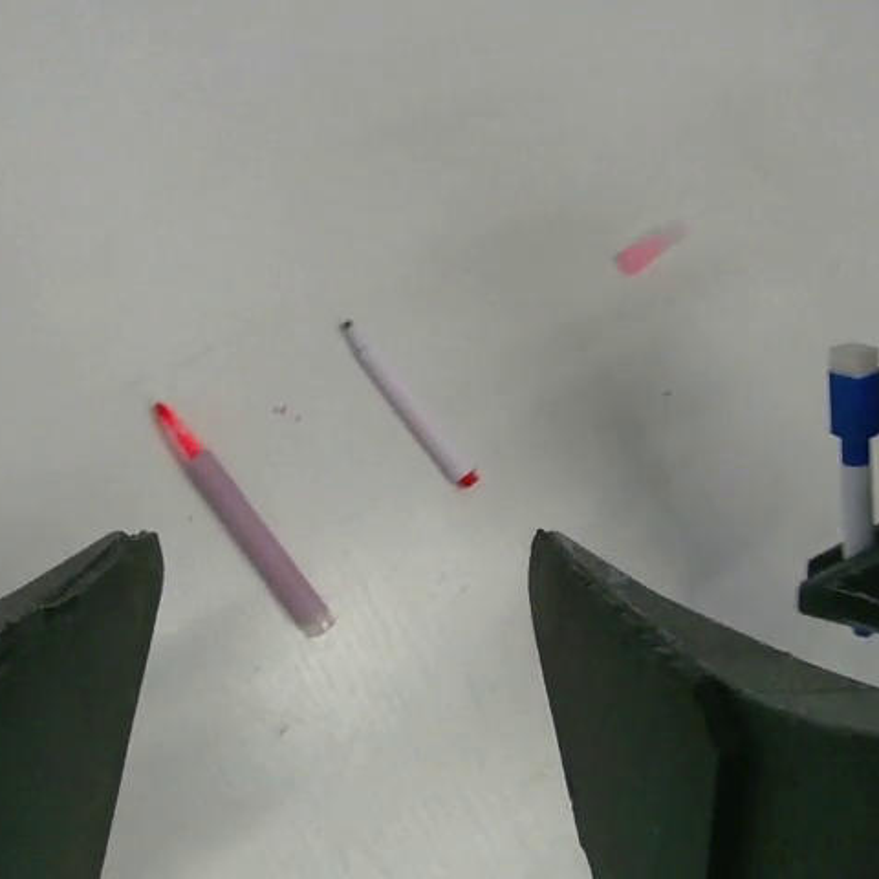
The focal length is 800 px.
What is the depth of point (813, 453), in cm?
39.6
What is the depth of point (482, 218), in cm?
37.5
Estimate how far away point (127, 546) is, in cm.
12.8
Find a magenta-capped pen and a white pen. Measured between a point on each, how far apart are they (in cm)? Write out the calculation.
Magenta-capped pen: at (227, 502), depth ≈ 29.8 cm
White pen: at (455, 466), depth ≈ 33.2 cm
Offset across the image ≈ 9.0 cm
Depth offset = 33.2 - 29.8 = 3.4 cm
Total distance = √(offset across the image² + depth offset²) = √(9.0² + 3.4²) = 9.6 cm
